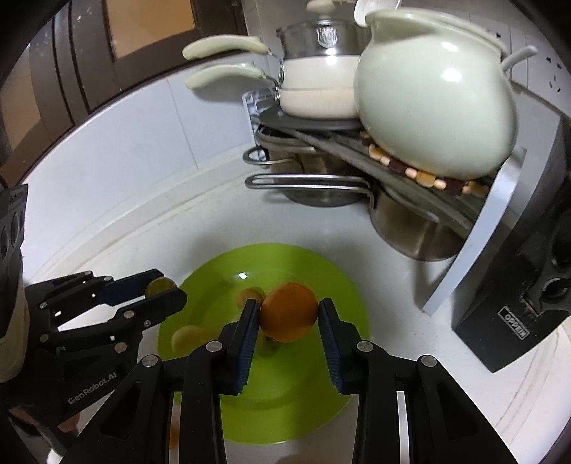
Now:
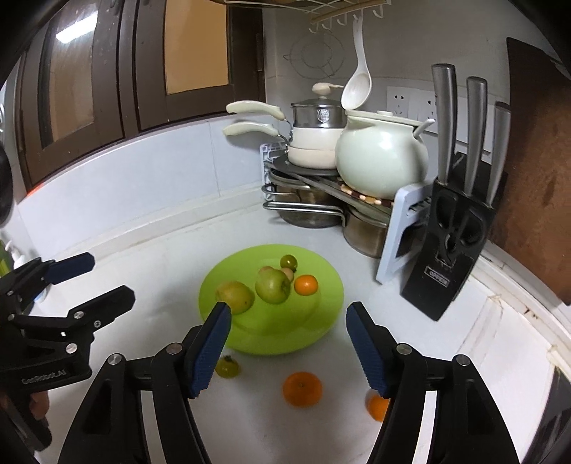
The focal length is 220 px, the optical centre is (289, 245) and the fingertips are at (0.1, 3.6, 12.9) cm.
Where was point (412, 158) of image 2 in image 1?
[506, 106]
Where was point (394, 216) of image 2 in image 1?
[484, 218]
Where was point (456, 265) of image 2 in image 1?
[546, 316]
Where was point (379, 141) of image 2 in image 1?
[441, 65]
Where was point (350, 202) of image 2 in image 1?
[385, 179]
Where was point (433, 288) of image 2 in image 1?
[503, 335]
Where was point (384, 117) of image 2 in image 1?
[448, 19]
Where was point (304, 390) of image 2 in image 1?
out of view
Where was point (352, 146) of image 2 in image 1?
[388, 74]
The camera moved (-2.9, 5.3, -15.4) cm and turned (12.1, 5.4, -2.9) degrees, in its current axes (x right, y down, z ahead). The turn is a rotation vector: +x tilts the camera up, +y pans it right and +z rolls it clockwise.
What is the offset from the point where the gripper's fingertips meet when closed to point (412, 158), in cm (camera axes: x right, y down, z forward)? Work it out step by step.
Match in image 1: (506, 106)
Lens distortion: too large to triangulate
Estimated depth ~ 24.9 cm
Right of the camera ~ 16.8 cm
Down from the camera ~ -11.8 cm
From the fingertips = (right, down, depth) - fingertips = (16.8, -11.8, 24.9) - (0.1, 3.6, 12.9) = (16.7, -15.4, 12.0) cm
Between the fingers? no
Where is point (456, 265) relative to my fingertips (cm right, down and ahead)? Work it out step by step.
Match in image 1: (546, 316)
Lens distortion: too large to triangulate
Estimated depth ~ 22.6 cm
Right of the camera ~ 22.0 cm
Down from the camera ~ 2.7 cm
From the fingertips = (right, down, depth) - fingertips = (22.0, 2.7, 22.6) - (0.1, 3.6, 12.9) = (21.9, -0.9, 9.7) cm
Between the fingers? no
